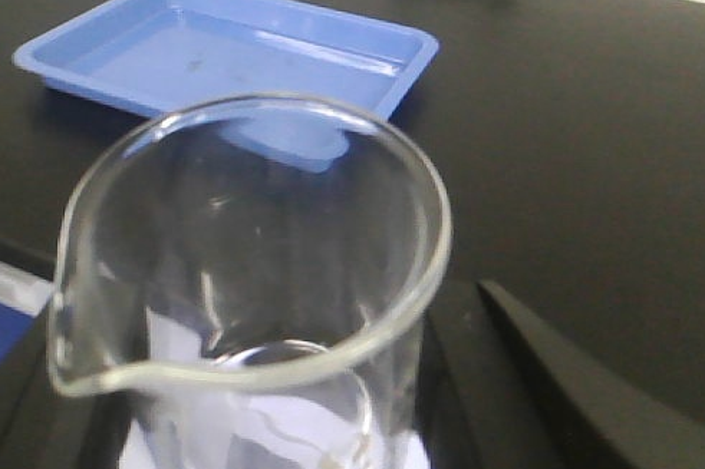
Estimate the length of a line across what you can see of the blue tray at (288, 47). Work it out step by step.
Real size ≈ 38.3 cm
Edge pixels: (22, 46), (437, 48)
Size in the image = √((437 − 22)² + (48 − 46)²) = 415 px
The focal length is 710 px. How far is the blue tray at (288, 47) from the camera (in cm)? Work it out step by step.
Depth = focal length × real size / size in the image = 710 × 38.3 / 415 = 65.5 cm
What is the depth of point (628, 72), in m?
0.716
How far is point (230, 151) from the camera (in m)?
0.120
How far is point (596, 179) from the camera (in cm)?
55.5
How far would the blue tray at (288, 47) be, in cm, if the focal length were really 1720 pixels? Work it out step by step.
Depth = focal length × real size / size in the image = 1720 × 38.3 / 415 = 158.7 cm
